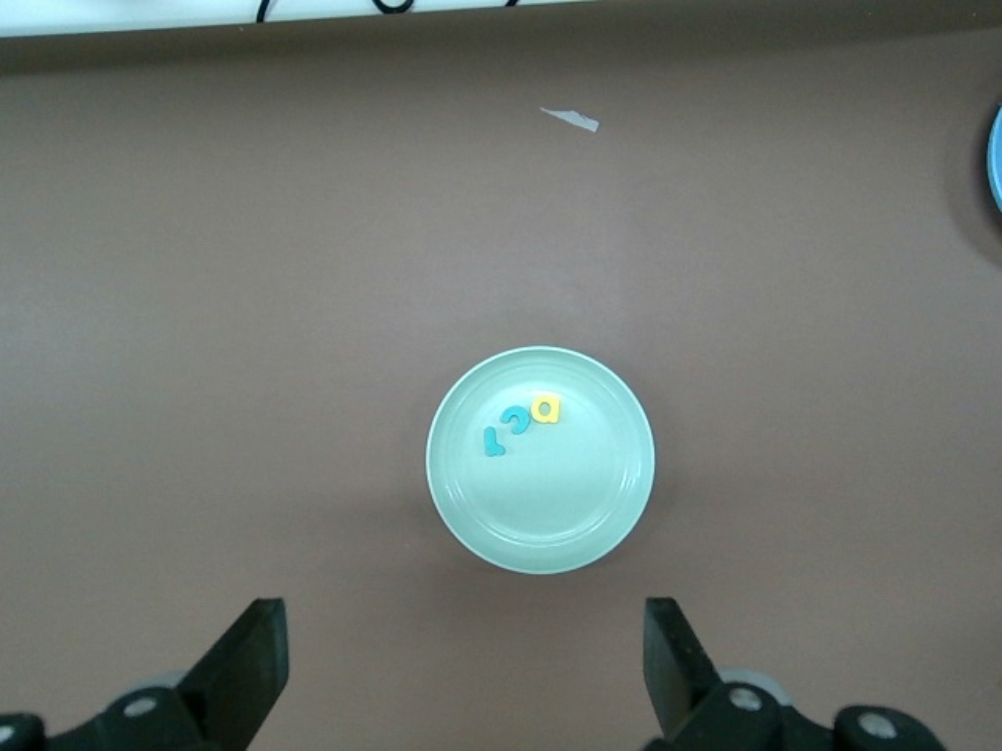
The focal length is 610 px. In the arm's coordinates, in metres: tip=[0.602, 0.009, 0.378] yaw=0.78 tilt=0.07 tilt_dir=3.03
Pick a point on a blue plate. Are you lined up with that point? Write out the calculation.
Blue plate: pixel (540, 441)
Going straight down, the gripper lands at: (512, 435)
Offset right in the picture ~ 0.025 m
Offset up in the picture ~ -0.006 m
Picture right, in the arm's axes = (cos(yaw), sin(yaw)) = (cos(0.78), sin(0.78)) = (0.711, 0.703)
Picture up, in the arm's axes = (-sin(yaw), cos(yaw)) = (-0.703, 0.711)
Move = offset right * picture right + offset up * picture up = 0.025 * (0.711, 0.703) + (-0.006) * (-0.703, 0.711) = (0.022, 0.013) m
Goal = tip + move = (0.602, 0.009) + (0.022, 0.013) = (0.624, 0.022) m
Distance to move = sqrt(0.022**2 + 0.013**2) = 0.026 m
Lined up (within 0.02 m)? 0.026 >= 0.02, so no
